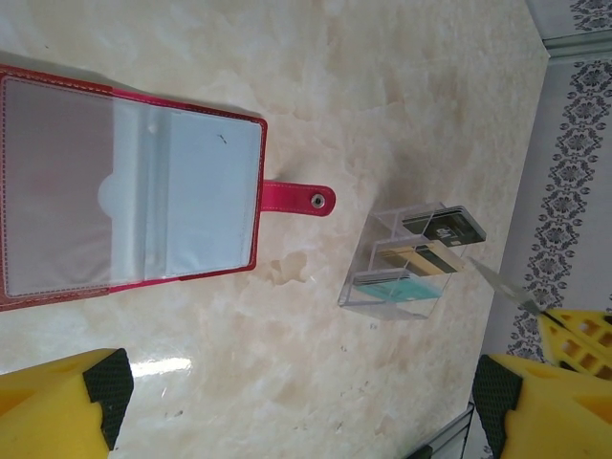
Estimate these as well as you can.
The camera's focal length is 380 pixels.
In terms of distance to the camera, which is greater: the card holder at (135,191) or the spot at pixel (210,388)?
spot at pixel (210,388)
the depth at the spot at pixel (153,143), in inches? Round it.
8
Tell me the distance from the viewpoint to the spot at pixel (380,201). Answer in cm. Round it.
38
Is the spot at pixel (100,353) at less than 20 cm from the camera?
yes
